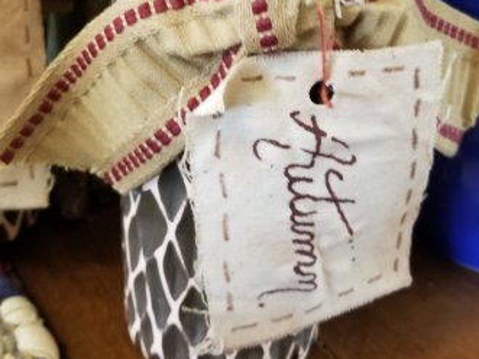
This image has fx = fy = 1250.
The cream canvas tag near (310, 187) is roughly 0.078 metres across.
The cream canvas tag near (310, 187) is at a depth of 0.383 metres.
